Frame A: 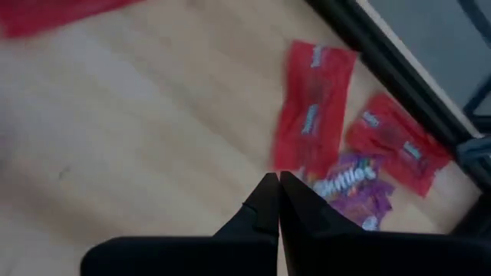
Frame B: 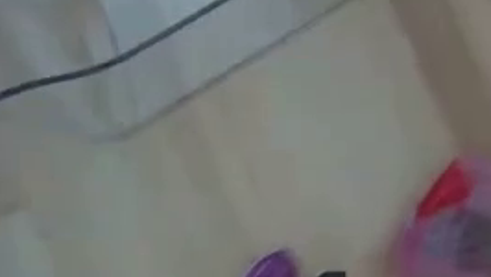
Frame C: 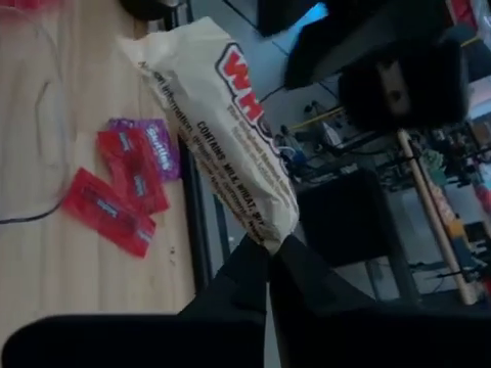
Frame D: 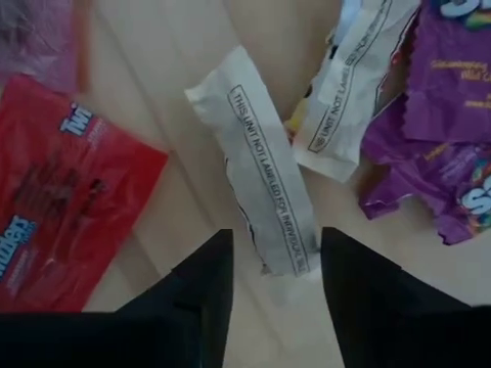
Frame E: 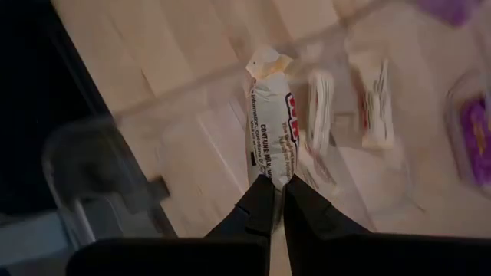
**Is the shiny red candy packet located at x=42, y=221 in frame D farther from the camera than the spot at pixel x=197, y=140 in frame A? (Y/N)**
N

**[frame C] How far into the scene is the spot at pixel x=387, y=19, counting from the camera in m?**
0.138 m

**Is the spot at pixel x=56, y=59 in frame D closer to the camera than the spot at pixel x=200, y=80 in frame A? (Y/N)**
Y

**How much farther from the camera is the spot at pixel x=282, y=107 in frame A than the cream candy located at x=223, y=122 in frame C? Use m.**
0.134 m

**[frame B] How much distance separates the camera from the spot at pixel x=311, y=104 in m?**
0.301 m

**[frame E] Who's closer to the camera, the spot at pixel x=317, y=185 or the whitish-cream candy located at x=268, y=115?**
The whitish-cream candy located at x=268, y=115

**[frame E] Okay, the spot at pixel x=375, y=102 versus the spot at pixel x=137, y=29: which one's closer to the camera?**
The spot at pixel x=375, y=102

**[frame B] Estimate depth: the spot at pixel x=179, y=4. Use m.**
0.323 m

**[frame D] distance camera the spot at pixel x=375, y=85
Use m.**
0.112 m

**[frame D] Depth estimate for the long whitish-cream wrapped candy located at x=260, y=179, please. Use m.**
0.100 m

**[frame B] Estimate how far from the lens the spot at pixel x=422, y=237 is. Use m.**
0.276 m

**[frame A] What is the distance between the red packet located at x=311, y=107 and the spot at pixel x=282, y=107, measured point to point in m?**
0.025 m

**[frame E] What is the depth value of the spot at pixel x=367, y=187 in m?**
0.227 m

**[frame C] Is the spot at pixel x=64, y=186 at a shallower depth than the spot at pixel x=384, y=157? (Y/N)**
Y

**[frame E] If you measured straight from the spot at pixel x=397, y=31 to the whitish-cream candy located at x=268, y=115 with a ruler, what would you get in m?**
0.177 m

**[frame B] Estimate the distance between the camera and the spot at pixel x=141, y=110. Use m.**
0.315 m

